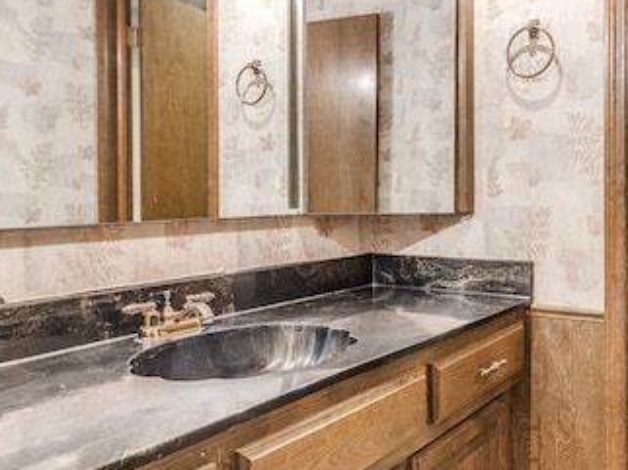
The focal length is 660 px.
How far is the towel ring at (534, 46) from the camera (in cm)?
204.0
